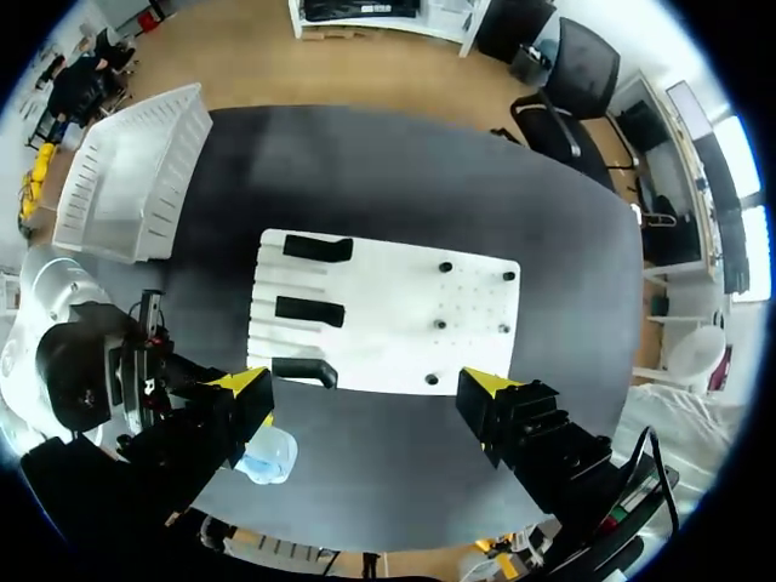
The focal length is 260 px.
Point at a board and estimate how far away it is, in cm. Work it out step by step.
Position in the image: (388, 318)
Opposite edges: (373, 391), (392, 243)
Span in pixels = sqrt((392 - 373)^2 + (391 - 243)^2) = 149 px
Real span ≈ 15.7 cm
Distance from the camera = focal length * real span / span in pixels = 260 * 15.7 / 149 = 27.4 cm
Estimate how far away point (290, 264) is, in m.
0.257
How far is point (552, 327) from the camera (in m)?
0.276
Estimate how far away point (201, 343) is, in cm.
25.2
